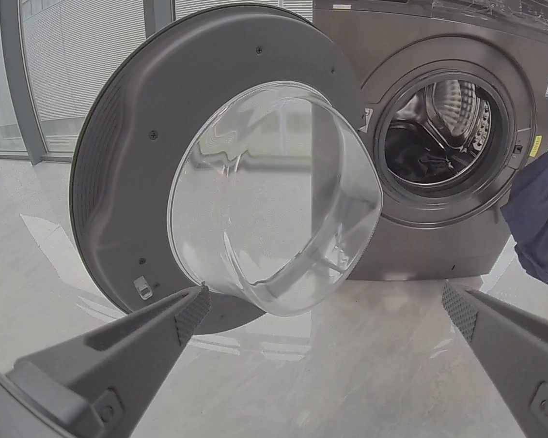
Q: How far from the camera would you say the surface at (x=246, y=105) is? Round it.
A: 23 centimetres
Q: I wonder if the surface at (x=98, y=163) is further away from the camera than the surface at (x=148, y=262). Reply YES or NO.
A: NO
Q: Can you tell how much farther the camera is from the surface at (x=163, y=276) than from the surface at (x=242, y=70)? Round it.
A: 5 centimetres
